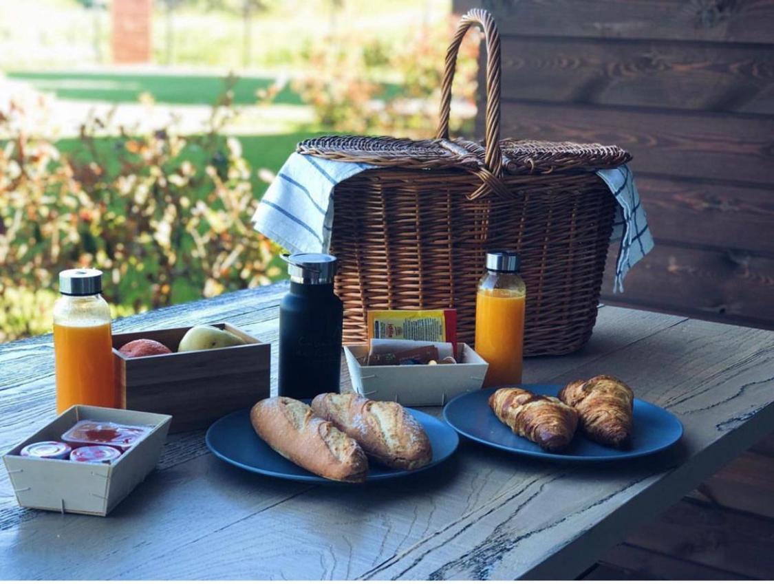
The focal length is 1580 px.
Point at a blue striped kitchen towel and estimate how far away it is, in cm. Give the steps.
Position in the image: (314, 209)
Opposite edges: (261, 199), (645, 221)
Apparent span = sqrt((645 - 261)^2 + (221 - 199)^2) = 385 px
Real span ≈ 49.7 cm
Distance from the camera = focal length * real span / apparent span = 1580 * 49.7 / 385 = 204.0 cm
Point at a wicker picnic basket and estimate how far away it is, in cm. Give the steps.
Position in the image: (469, 217)
Opposite edges: (297, 150), (608, 238)
Apparent span = sqrt((608 - 297)^2 + (238 - 150)^2) = 323 px
Real span ≈ 41.5 cm
Distance from the camera = focal length * real span / apparent span = 1580 * 41.5 / 323 = 203.0 cm
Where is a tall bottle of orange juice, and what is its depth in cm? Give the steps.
Position in the image: (82, 342)
Opposite edges: (78, 269), (87, 404)
Apparent span = sqrt((87 - 78)^2 + (404 - 269)^2) = 135 px
Real span ≈ 14.8 cm
Distance from the camera = focal length * real span / apparent span = 1580 * 14.8 / 135 = 173.2 cm
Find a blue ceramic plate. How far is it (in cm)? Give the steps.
Position in the image: (270, 463)
Opposite edges: (206, 445), (455, 449)
Apparent span = sqrt((455 - 206)^2 + (449 - 445)^2) = 249 px
Real span ≈ 26.7 cm
Distance from the camera = focal length * real span / apparent span = 1580 * 26.7 / 249 = 169.4 cm
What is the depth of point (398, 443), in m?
1.651
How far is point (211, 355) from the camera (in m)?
1.761
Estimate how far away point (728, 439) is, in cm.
182.1
